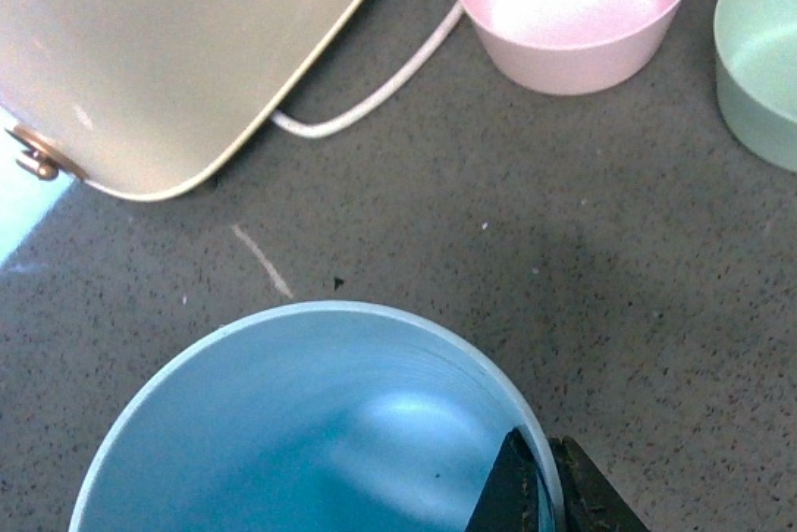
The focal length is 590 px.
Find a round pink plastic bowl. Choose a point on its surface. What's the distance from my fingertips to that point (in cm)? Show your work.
Where the fingertips would meet: at (516, 448), depth: about 10.0 cm
Round pink plastic bowl: at (565, 24), depth: about 31.1 cm
Ahead = object depth - fingertip depth = 31.1 - 10.0 = 21.1 cm
Right of the fingertips: about 4.3 cm
Down from the fingertips: about -17.9 cm
Total distance = sqrt(ahead^2 + right^2 + down^2) = sqrt(21.1^2 + 4.3^2 + (-17.9)^2) = 28.0 cm
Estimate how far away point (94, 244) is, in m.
0.319
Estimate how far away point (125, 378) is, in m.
0.285
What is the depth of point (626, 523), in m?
0.075
